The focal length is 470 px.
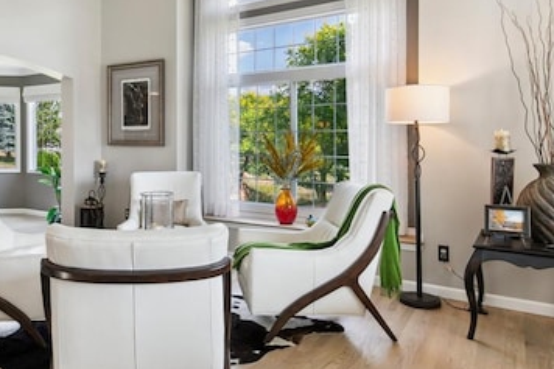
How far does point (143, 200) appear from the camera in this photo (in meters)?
2.73

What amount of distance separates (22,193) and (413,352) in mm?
6795

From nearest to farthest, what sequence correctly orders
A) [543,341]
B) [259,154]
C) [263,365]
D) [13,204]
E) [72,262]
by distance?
1. [72,262]
2. [263,365]
3. [543,341]
4. [259,154]
5. [13,204]

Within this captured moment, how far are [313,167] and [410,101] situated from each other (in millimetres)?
1231

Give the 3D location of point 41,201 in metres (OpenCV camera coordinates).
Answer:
(-3.93, 0.30, 7.31)

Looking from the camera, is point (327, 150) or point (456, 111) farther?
point (327, 150)

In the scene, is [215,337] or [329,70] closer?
[215,337]

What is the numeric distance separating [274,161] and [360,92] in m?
0.99

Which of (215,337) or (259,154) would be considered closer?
(215,337)

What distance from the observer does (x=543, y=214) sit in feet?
10.1

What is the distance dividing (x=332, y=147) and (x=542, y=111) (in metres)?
1.62

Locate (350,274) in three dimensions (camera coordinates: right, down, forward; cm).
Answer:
(40, 51, 289)

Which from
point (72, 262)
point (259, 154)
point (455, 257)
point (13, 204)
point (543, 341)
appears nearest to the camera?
point (72, 262)

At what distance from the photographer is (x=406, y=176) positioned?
405 centimetres

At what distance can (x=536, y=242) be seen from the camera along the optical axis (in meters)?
3.13

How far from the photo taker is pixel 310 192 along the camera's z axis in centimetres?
467

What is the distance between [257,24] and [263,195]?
68.9 inches

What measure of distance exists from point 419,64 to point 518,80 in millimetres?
656

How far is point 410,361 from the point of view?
110 inches

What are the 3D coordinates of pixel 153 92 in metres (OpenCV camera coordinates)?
(-1.34, -0.99, 4.84)

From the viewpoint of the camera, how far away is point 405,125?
404cm

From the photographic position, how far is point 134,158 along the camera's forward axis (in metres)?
5.04

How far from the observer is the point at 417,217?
3.70 meters
